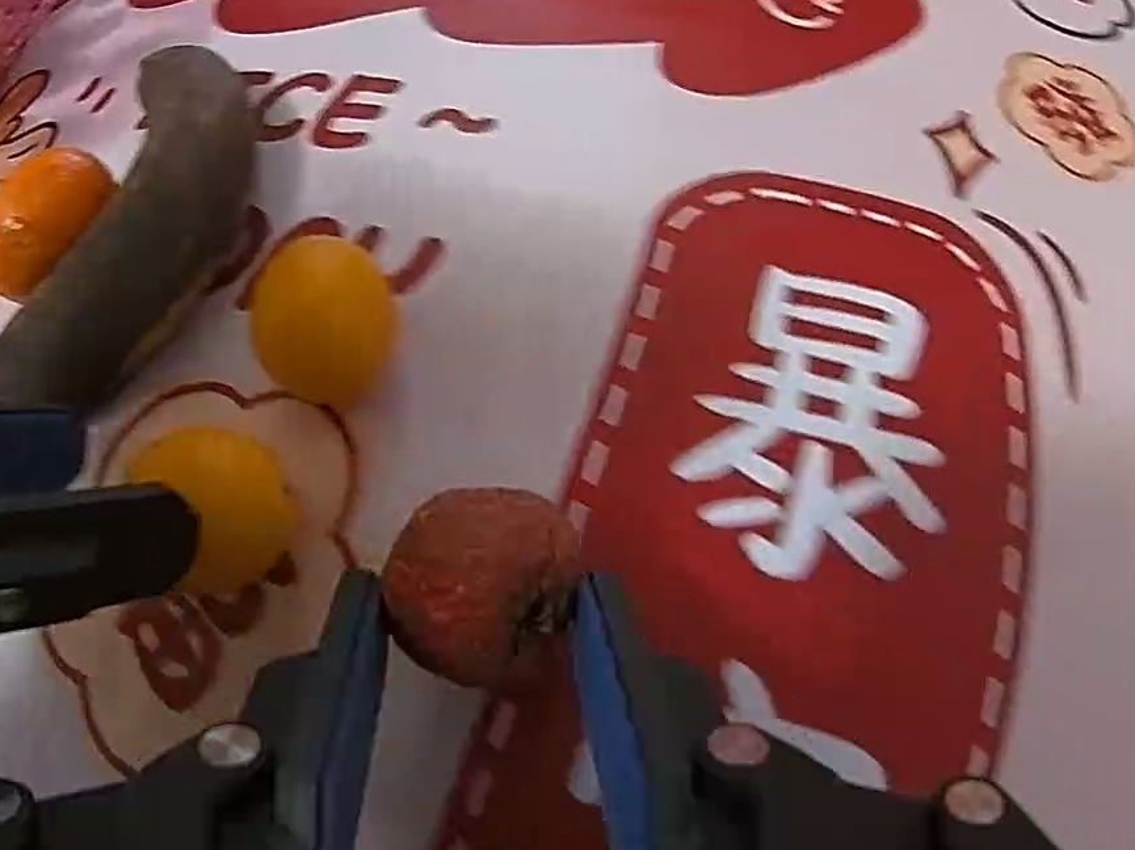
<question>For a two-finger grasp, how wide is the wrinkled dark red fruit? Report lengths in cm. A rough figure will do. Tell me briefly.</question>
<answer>The real-world width of the wrinkled dark red fruit is close to 3 cm.</answer>
